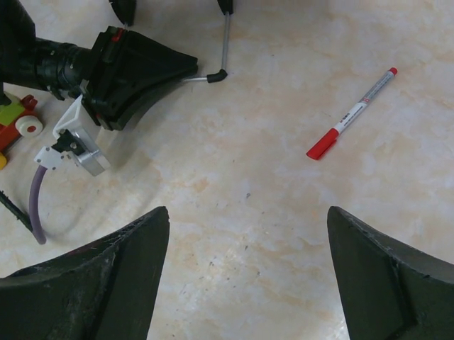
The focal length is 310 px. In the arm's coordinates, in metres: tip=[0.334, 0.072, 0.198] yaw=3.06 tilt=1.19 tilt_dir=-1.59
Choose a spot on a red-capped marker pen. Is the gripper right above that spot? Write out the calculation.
Red-capped marker pen: pixel (326, 142)
Where the gripper would land: (277, 246)
Offset right in the picture ≈ 0.056 m
Offset up in the picture ≈ 0.109 m
Picture right, in the arm's axes = (cos(yaw), sin(yaw)) = (cos(3.06), sin(3.06)) = (-0.997, 0.082)
Picture up, in the arm's axes = (-sin(yaw), cos(yaw)) = (-0.082, -0.997)
Move = offset right * picture right + offset up * picture up = 0.056 * (-0.997, 0.082) + 0.109 * (-0.082, -0.997) = (-0.065, -0.104) m
Target = tip + move = (0.334, 0.072) + (-0.065, -0.104) = (0.269, -0.032) m
Distance to move = sqrt((-0.065)^2 + (-0.104)^2) = 0.123 m
Lined up (within 0.02 m)? 0.123 >= 0.02, so no
